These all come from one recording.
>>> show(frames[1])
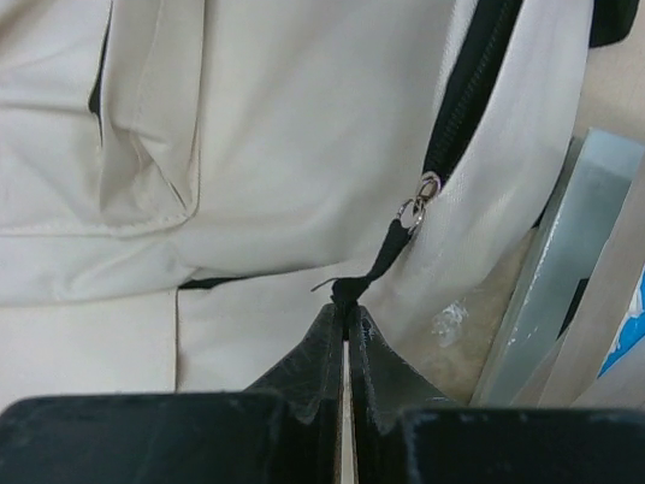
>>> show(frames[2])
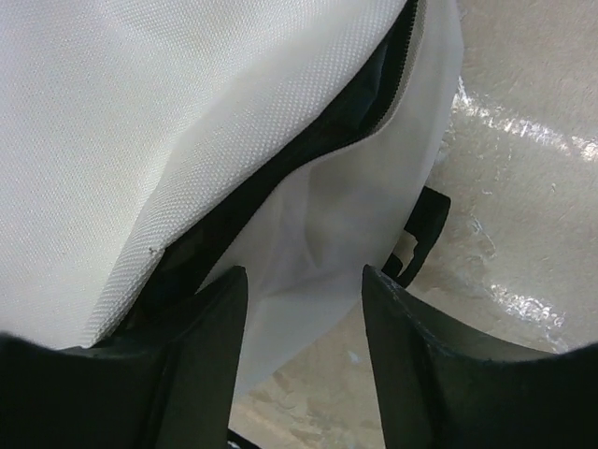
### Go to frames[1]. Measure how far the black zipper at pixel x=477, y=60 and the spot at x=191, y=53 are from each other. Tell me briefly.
Somewhere around 13.4 cm.

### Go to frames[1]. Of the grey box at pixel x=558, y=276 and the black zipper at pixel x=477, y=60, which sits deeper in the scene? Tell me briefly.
The grey box.

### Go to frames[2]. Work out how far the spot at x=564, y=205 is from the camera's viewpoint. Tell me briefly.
Roughly 18.0 cm from the viewpoint.

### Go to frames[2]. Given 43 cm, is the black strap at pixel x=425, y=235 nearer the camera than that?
yes

